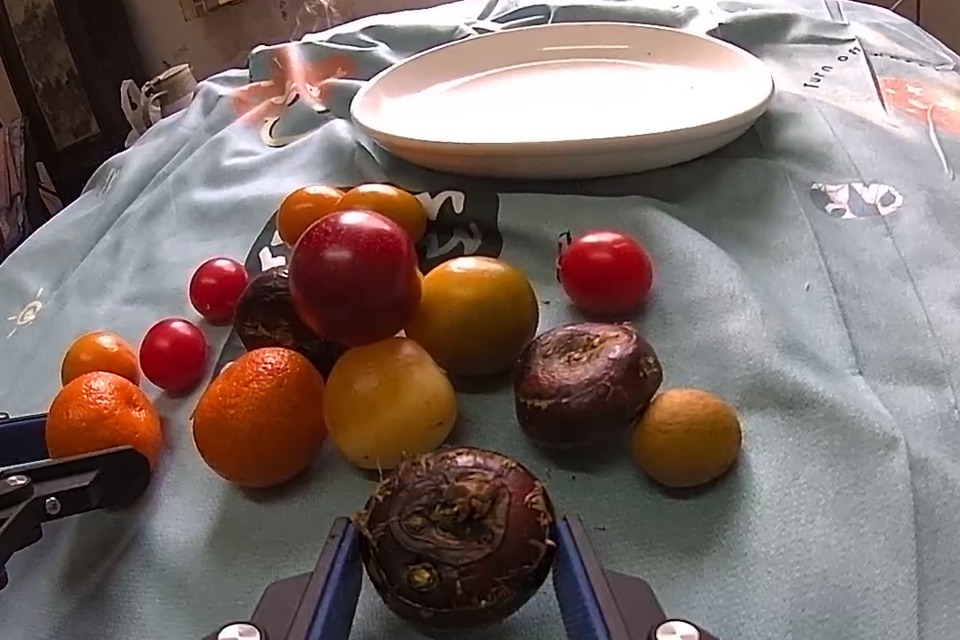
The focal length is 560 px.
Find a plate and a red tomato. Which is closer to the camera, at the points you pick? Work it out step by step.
Plate: pixel (570, 97), depth ~ 31.7 cm
Red tomato: pixel (606, 272), depth ~ 17.7 cm
Comparison: 17.7 < 31.7
Closer to the camera: red tomato
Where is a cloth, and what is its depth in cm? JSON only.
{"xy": [922, 280], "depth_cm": 15.5}
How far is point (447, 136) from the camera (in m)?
0.31
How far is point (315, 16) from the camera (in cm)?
102.2
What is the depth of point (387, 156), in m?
0.29
